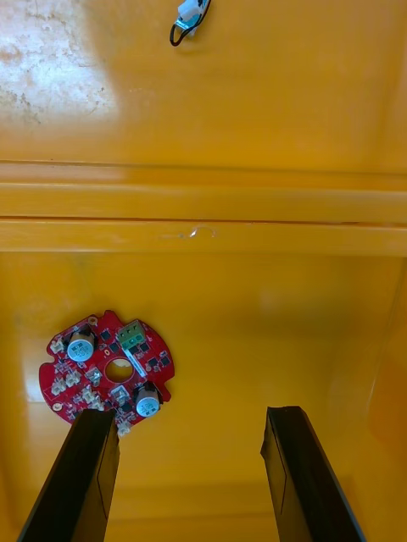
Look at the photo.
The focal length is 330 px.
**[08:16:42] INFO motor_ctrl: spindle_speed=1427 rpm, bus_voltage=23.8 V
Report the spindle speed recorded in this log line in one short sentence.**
The spindle speed was 1427 rpm.

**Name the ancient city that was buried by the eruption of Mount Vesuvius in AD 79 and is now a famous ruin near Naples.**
Pompeii

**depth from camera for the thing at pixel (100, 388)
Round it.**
9 in.

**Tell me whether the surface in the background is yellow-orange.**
Yes, it's yellow-orange.

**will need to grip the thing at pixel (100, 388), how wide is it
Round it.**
4 in.

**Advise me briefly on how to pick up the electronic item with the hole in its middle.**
Gently, by its edges

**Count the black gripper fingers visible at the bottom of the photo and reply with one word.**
Two

